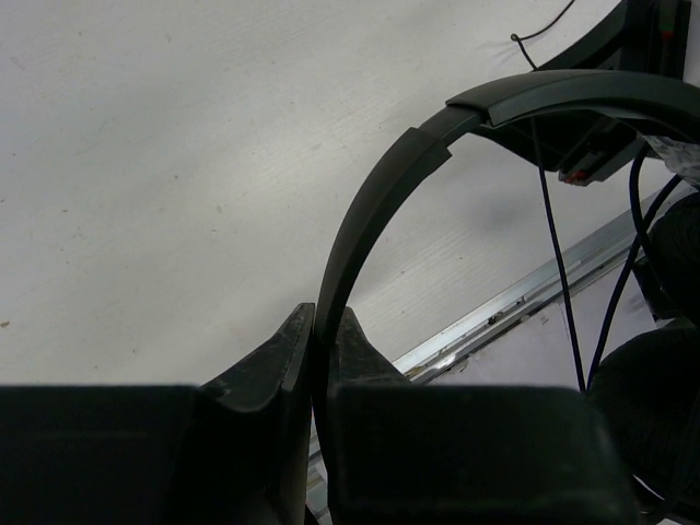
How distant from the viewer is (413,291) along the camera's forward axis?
411 mm

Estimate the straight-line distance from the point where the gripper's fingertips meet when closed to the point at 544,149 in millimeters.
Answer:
217

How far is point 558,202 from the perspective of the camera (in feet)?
1.41

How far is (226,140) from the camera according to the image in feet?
1.23

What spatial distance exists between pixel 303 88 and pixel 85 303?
0.874ft

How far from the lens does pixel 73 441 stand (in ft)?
0.10

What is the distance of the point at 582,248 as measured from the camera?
1.437 ft

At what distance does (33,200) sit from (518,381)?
0.47 m

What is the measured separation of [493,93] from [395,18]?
0.35 m

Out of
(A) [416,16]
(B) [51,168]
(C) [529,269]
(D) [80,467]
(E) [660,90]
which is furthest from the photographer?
(C) [529,269]

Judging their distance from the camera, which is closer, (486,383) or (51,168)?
(51,168)

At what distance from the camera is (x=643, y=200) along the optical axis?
44.6 cm

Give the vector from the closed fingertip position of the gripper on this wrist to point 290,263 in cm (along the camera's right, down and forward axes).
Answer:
(-4.1, -2.0, 24.1)

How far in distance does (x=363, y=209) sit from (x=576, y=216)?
15.99 inches

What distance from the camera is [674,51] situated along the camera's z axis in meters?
0.20

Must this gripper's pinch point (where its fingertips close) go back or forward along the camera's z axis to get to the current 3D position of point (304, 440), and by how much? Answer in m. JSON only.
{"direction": "back", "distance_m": 0.048}

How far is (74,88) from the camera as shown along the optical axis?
35.3 cm

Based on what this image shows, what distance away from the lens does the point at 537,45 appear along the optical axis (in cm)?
41.9

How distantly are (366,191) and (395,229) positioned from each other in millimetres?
300

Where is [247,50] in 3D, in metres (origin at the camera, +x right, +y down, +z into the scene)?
(-0.082, -0.189, 0.374)

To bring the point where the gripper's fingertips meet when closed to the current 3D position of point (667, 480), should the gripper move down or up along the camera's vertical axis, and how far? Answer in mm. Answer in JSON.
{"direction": "down", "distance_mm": 53}

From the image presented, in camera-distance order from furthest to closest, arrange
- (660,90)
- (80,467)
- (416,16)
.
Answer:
(416,16) > (660,90) > (80,467)

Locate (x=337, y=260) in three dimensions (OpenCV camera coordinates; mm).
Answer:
(-1, -1, 109)

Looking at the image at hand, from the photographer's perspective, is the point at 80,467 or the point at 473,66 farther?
the point at 473,66

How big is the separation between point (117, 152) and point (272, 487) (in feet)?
1.22

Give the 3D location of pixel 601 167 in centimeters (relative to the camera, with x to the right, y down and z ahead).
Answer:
(15.9, -6.1, 26.1)
